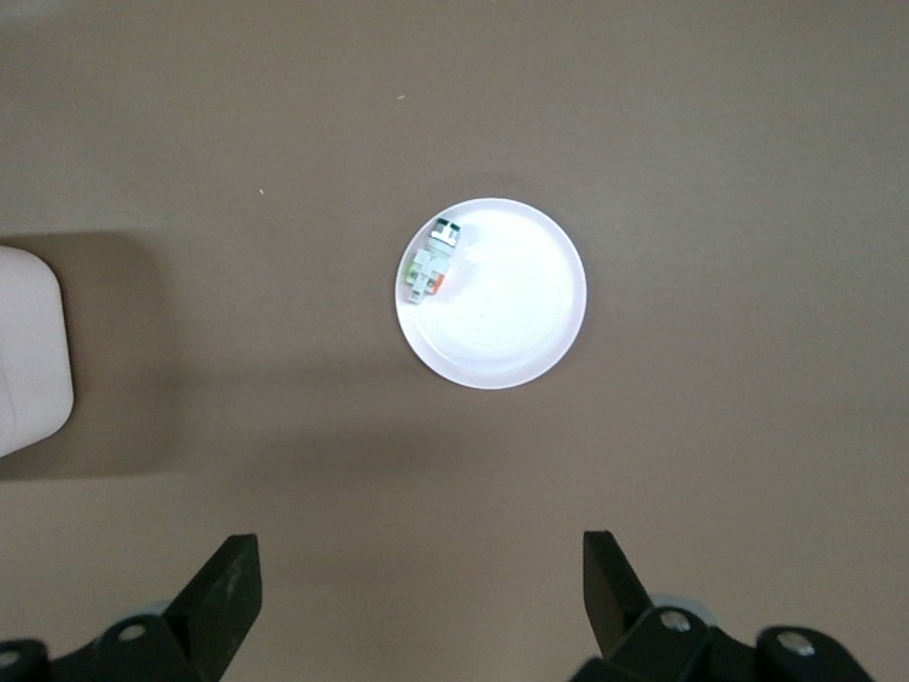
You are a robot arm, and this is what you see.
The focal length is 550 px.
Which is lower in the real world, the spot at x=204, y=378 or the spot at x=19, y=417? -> the spot at x=204, y=378
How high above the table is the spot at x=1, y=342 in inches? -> ~4.0 inches
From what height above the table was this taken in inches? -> ~21.9 inches
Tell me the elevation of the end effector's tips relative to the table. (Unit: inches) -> ~15.7 inches
